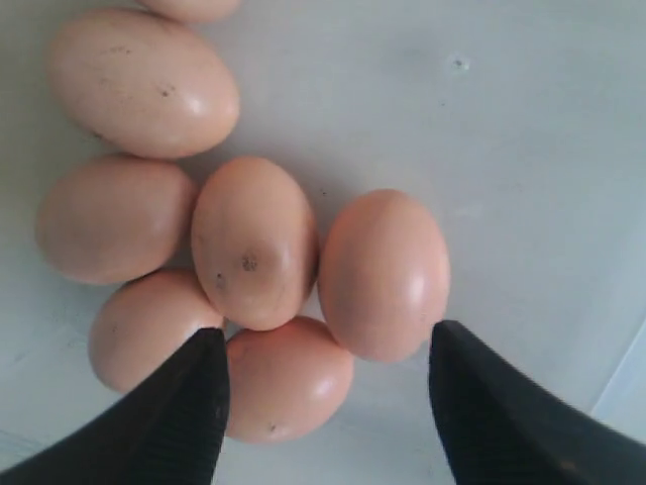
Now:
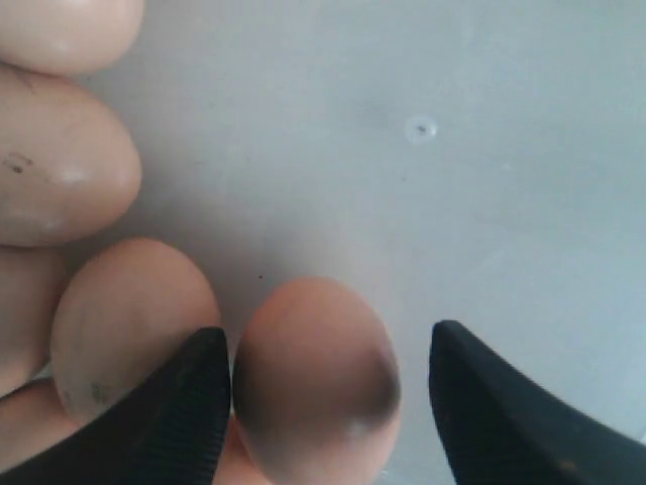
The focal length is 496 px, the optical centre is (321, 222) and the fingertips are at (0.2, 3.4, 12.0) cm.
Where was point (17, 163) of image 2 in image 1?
[165, 89]
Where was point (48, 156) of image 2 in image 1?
[184, 85]
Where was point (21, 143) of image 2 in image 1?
[167, 74]
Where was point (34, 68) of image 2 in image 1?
[171, 14]
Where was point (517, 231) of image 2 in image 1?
[534, 150]
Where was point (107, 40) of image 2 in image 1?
[218, 2]
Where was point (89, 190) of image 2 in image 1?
[209, 114]
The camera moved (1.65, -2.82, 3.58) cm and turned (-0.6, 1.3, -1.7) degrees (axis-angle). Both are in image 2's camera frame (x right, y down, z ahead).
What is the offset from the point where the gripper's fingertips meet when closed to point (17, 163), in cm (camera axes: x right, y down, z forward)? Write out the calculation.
Same point in image 1: (165, 89)
Lens distortion: small
With the camera's turn undone = (165, 89) rotated by (0.6, -1.3, 1.7) degrees = (156, 78)
Parallax in x = 156 − 17 = 139 px
Pixels from centre = 156 − 321 = -165 px
Depth = (focal length × move right − pixels from centre × move ahead) ÷ parallax = (496 × 1.65 − (-165) × 3.58) ÷ 139 = (818.4 − (-590.7)) ÷ 139 = 1409.1 ÷ 139 = 10.1 cm
Right of the camera = (x − centre x) × depth ÷ focal length = (17 − 321) × 10.1 ÷ 496 = -6.2 cm
Down from the camera = (y − centre y) × depth ÷ focal length = (163 − 222) × 10.1 ÷ 496 = -1.2 cm
From the fingertips = (right, down, depth) − fingertips = (-6.2, -1.2, 10.1) − (0.2, 3.4, 12.0) = (-6.4, -4.6, -1.9) cm
Would the fingertips close on that exact spot? no
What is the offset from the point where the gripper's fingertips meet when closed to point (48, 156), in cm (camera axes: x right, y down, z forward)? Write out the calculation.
Same point in image 1: (184, 85)
Lens distortion: small
With the camera's turn undone = (184, 85) rotated by (0.6, -1.3, 1.7) degrees = (176, 74)
Parallax in x = 176 − 48 = 128 px
Pixels from centre = 176 − 321 = -145 px
Depth = (focal length × move right − pixels from centre × move ahead) ÷ parallax = (496 × 1.65 − (-145) × 3.58) ÷ 128 = (818.4 − (-519.1)) ÷ 128 = 1337.5 ÷ 128 = 10.4 cm
Right of the camera = (x − centre x) × depth ÷ focal length = (48 − 321) × 10.4 ÷ 496 = -5.7 cm
Down from the camera = (y − centre y) × depth ÷ focal length = (156 − 222) × 10.4 ÷ 496 = -1.4 cm
From the fingertips = (right, down, depth) − fingertips = (-5.7, -1.4, 10.4) − (0.2, 3.4, 12.0) = (-5.9, -4.8, -1.6) cm
Would the fingertips close on that exact spot? no
